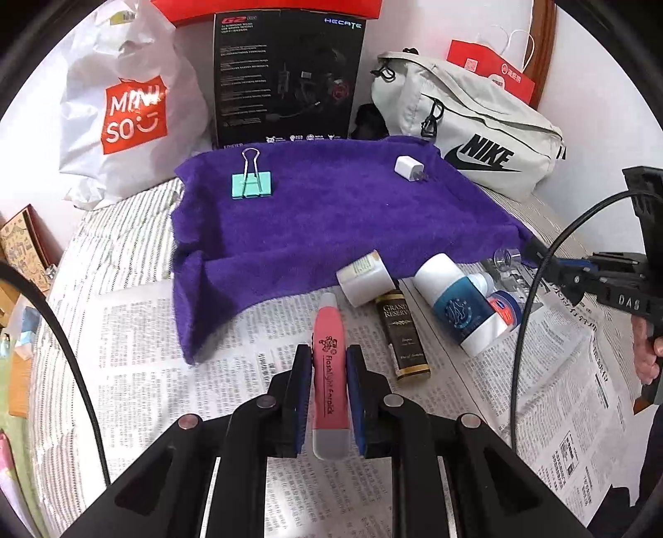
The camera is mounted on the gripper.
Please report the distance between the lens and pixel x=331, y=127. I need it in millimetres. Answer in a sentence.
The camera is separated from pixel x=331, y=127 by 367 millimetres.
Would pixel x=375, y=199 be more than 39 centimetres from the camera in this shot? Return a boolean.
False
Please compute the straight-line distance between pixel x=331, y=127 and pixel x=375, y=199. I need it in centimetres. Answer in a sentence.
The direct distance between pixel x=331, y=127 and pixel x=375, y=199 works out to 18.2 centimetres.
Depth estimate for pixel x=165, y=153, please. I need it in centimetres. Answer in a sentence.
The range from the camera to pixel x=165, y=153 is 24.6 centimetres.
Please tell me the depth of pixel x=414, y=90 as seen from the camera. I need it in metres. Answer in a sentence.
The range from the camera to pixel x=414, y=90 is 0.300 metres.
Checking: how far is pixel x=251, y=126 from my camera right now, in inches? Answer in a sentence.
The depth of pixel x=251, y=126 is 12.7 inches.
